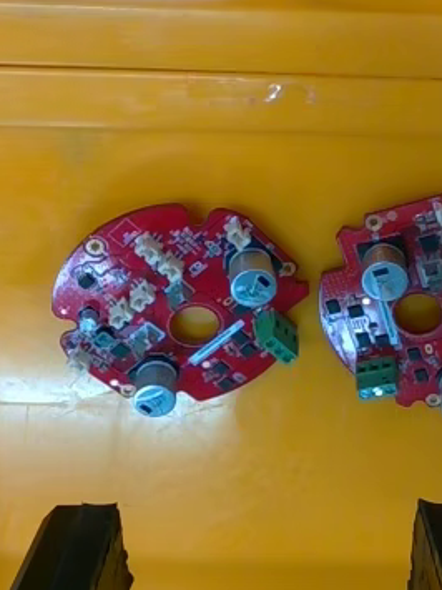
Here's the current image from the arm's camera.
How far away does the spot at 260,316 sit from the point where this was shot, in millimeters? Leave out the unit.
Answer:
251
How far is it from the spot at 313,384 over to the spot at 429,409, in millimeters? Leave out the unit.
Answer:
52
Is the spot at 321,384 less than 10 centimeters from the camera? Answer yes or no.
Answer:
no
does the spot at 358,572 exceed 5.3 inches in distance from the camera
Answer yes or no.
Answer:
yes
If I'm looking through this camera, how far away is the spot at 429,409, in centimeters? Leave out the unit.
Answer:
28
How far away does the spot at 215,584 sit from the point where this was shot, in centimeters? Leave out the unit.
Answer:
34
